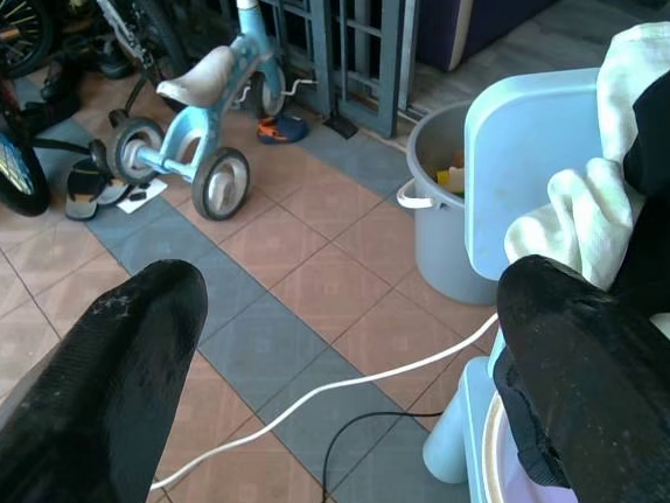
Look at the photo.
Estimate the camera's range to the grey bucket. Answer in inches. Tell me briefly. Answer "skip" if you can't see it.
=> About 31 inches.
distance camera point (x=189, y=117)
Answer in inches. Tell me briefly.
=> Looks like 44 inches.
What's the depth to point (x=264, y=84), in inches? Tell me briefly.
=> About 51 inches from the camera.
